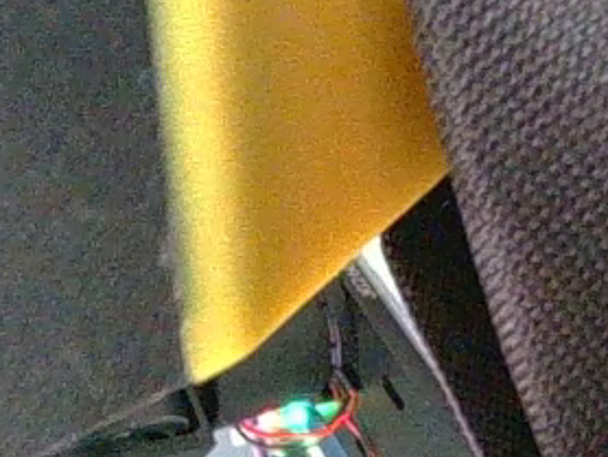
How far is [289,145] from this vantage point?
0.07 m

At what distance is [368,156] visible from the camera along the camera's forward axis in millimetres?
74

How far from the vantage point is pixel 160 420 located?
11.60 inches

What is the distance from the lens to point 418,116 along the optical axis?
79 millimetres

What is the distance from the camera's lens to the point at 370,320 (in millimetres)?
331

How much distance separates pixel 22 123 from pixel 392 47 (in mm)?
32

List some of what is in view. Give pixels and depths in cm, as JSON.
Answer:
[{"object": "blurred yellow wedge", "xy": [270, 127], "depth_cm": 6.3}]

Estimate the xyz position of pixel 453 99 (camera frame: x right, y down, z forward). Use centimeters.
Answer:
(1.3, -1.1, 7.3)

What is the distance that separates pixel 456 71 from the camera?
0.07 metres

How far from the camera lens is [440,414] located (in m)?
0.30

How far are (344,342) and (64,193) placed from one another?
28.8 centimetres

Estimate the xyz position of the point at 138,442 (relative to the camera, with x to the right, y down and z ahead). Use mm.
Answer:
(-54, 71, 292)

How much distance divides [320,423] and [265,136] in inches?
12.51

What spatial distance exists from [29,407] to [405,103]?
1.55 inches

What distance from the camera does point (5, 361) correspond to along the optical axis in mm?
61
